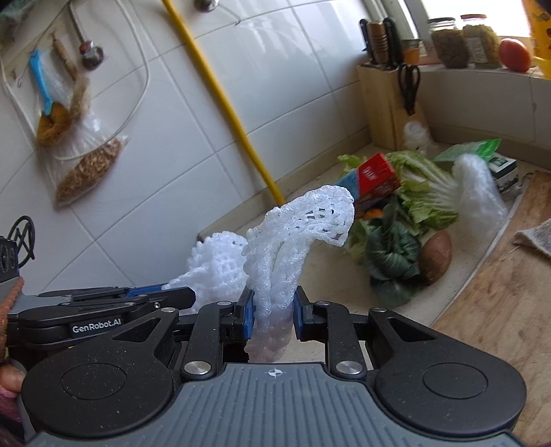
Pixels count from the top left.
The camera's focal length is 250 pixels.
Prompt: What's the range from the camera to the surface at column 159, row 209 in metres? No need to be exact.
Response: about 0.49 m

Prompt: is the surface at column 326, row 91 further away than 0.7 m from cam
Reply YES or NO.
Response: NO

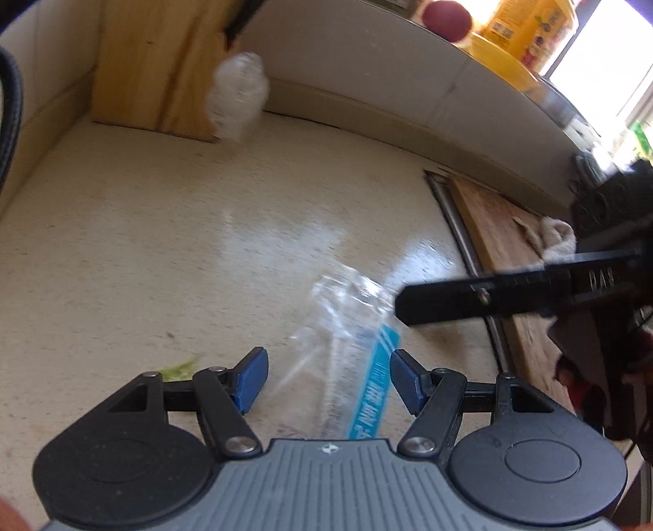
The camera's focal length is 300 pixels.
Prompt: What's the range from the camera to the surface at column 105, row 189 in metres? No need to be exact.
Response: about 0.18 m

Prompt: is the surface at column 313, row 286 further away than 0.5 m from cam
Reply YES or NO.
Response: NO

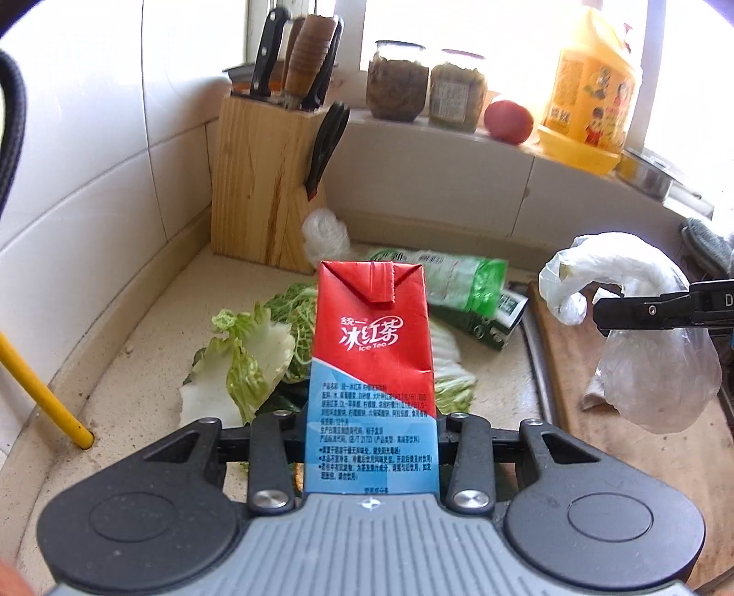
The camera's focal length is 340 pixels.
Prompt: What's the range from the camera to the surface at column 366, row 45 in metres? No need to be exact.
Response: about 0.39 m

Prompt: is the surface at column 315, row 479 further away than 0.2 m from cam
Reply YES or NO.
Response: NO

